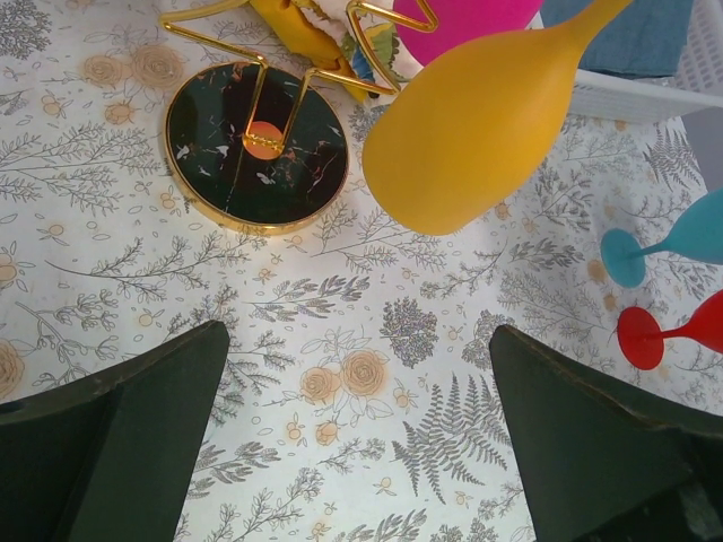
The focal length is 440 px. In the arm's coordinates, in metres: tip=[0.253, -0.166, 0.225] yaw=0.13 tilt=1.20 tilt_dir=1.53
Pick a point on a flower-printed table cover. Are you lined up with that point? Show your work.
Flower-printed table cover: at (357, 428)
Spot straight below the gripper: (249, 374)
Error right in the picture ≈ 0.089 m
Error up in the picture ≈ -0.042 m
Picture right, in the arm's axes = (cos(yaw), sin(yaw)) = (cos(0.13), sin(0.13)) = (0.992, 0.130)
Picture up, in the arm's axes = (-sin(yaw), cos(yaw)) = (-0.130, 0.992)
Move = error right * picture right + error up * picture up = 0.089 * (0.992, 0.130) + (-0.042) * (-0.130, 0.992) = (0.094, -0.030) m
Goal = tip + move = (0.253, -0.166) + (0.094, -0.030) = (0.347, -0.196) m
Distance to move = sqrt(0.094^2 + (-0.030)^2) = 0.099 m
Lined up (within 0.02 m)? 0.099 >= 0.02, so no
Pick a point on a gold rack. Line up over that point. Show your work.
Gold rack: at (277, 143)
Spot straight below the gripper: (249, 374)
Error right in the picture ≈ 0.004 m
Error up in the picture ≈ 0.188 m
Picture right, in the arm's axes = (cos(yaw), sin(yaw)) = (cos(0.13), sin(0.13)) = (0.992, 0.130)
Picture up, in the arm's axes = (-sin(yaw), cos(yaw)) = (-0.130, 0.992)
Move = error right * picture right + error up * picture up = 0.004 * (0.992, 0.130) + 0.188 * (-0.130, 0.992) = (-0.020, 0.187) m
Goal = tip + move = (0.253, -0.166) + (-0.020, 0.187) = (0.233, 0.021) m
Distance to move = sqrt((-0.020)^2 + 0.187^2) = 0.188 m
Lined up already (within 0.02 m)? 0.188 >= 0.02, so no
